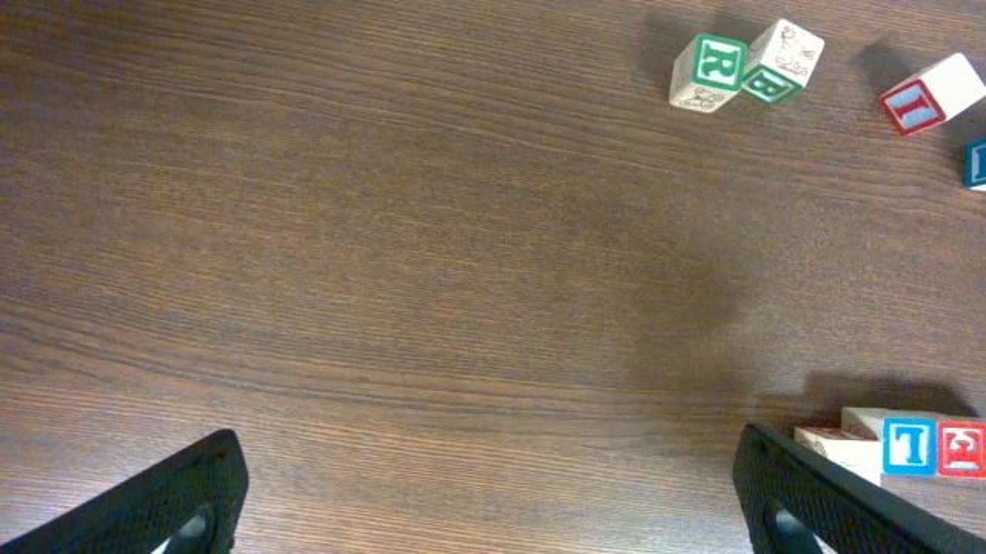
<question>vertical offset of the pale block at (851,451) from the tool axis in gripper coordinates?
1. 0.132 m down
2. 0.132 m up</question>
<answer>1. 0.132 m down</answer>
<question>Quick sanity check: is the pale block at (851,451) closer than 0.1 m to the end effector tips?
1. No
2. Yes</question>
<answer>1. No</answer>
